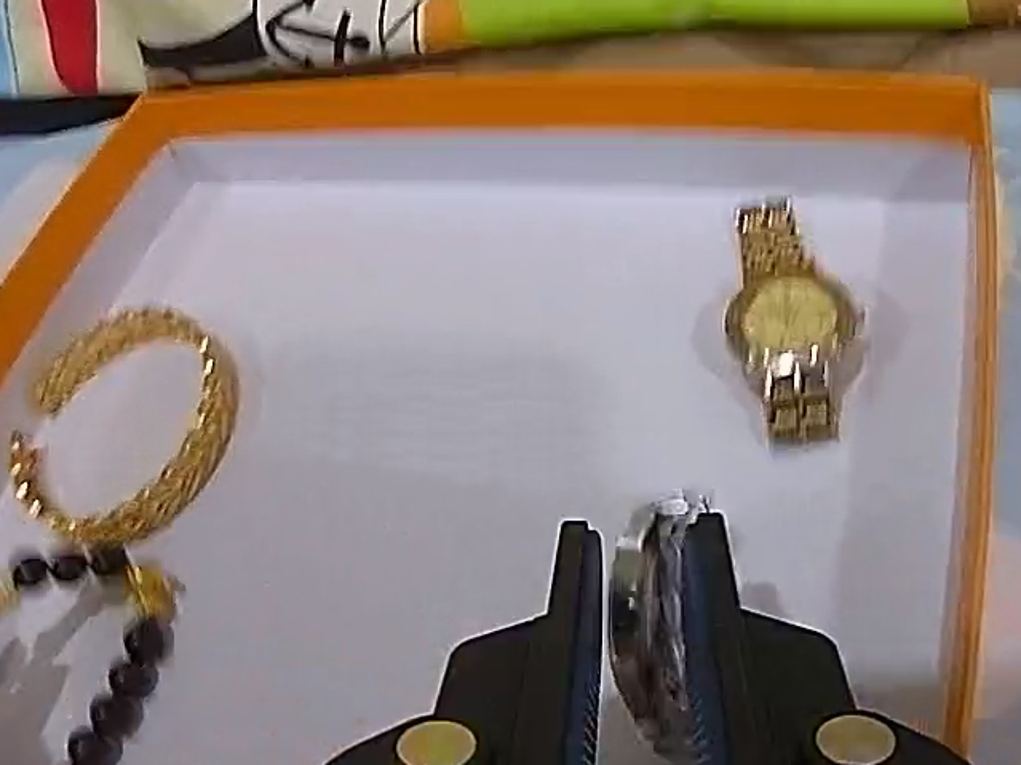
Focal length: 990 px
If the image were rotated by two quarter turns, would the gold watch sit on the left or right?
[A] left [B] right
A
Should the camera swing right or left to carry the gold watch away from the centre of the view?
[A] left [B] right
A
